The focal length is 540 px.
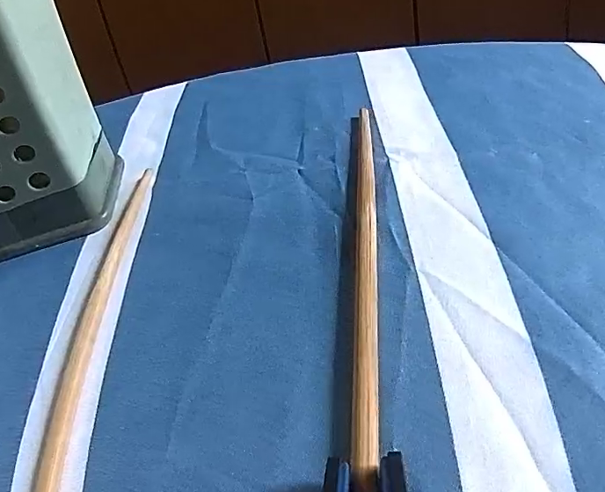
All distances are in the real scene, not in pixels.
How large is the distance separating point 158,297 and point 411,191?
99 millimetres

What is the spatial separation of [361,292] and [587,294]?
0.071m

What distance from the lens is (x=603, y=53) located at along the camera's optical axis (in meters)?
0.280

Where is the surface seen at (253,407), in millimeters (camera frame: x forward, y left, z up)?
(143, 14, -43)

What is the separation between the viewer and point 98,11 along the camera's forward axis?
119.2cm

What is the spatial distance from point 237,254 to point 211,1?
1198 mm

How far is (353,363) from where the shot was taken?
0.147 meters

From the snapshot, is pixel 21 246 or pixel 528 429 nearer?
pixel 528 429

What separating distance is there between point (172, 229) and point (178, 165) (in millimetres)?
45

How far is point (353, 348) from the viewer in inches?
5.95

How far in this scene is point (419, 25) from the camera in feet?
4.153

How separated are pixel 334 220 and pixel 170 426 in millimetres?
92

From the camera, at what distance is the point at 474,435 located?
0.409 feet

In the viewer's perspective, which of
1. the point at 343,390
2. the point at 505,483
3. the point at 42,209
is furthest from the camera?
the point at 42,209

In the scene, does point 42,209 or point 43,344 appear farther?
point 42,209

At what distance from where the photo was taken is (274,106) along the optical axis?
270 millimetres

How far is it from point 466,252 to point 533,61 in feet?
0.546

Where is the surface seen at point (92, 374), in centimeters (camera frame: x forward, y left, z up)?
(16.3, 6.8, -3.9)

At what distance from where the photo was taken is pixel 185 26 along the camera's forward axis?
1249 millimetres

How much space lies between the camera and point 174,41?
1.274 m

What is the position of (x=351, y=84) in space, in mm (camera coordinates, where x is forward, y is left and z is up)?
(274, -24, 85)

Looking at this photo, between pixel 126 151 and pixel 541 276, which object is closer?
pixel 541 276

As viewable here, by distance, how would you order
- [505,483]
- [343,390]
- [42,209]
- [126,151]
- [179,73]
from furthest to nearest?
[179,73], [126,151], [42,209], [343,390], [505,483]
